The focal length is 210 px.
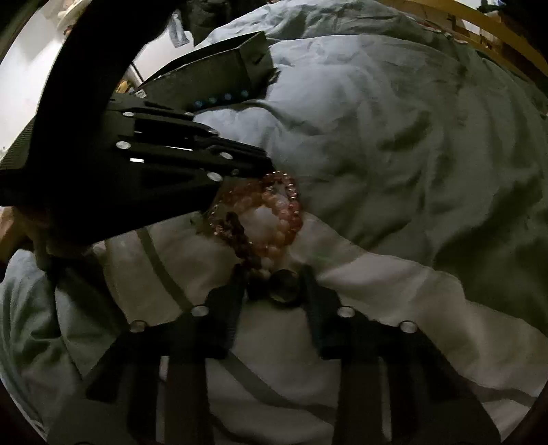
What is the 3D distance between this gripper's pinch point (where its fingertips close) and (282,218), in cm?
4.0

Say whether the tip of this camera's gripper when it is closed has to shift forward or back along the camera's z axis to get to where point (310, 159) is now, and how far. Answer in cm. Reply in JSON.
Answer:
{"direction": "forward", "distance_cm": 2.1}

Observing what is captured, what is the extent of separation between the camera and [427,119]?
135mm

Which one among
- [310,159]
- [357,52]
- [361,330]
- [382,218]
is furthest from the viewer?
[357,52]

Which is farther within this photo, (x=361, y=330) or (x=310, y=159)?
(x=310, y=159)

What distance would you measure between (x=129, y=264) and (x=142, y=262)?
1.2 centimetres

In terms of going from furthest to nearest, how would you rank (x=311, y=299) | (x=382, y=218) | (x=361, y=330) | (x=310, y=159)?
(x=310, y=159) > (x=382, y=218) > (x=311, y=299) > (x=361, y=330)

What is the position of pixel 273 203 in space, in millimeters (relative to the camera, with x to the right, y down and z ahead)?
(0, -12, 144)

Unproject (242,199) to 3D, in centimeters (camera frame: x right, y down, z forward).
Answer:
(-2.2, -1.6, 15.0)

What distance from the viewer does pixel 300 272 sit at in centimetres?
11.6

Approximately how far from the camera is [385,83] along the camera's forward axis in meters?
0.166

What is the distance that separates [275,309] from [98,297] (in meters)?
0.141

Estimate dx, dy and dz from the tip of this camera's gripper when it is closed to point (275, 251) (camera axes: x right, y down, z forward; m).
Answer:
(0.000, -0.018, -0.001)

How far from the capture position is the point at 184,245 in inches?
5.32

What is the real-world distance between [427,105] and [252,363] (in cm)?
25.3

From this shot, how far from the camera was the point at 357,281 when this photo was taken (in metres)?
0.109

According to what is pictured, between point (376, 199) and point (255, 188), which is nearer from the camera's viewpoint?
point (376, 199)

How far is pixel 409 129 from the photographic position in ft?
0.442

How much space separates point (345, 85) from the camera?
177mm

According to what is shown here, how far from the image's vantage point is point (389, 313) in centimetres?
9.1

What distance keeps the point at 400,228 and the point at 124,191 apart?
0.143 m

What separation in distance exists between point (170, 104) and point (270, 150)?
0.580ft

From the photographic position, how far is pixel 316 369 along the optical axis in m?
0.081

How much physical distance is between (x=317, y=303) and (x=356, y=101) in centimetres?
17.4

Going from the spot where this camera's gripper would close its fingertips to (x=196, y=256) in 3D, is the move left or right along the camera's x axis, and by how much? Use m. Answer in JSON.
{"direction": "left", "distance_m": 0.052}

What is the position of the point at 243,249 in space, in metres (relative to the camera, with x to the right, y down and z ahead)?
(-0.017, 0.016, 0.120)

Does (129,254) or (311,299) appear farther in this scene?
(129,254)
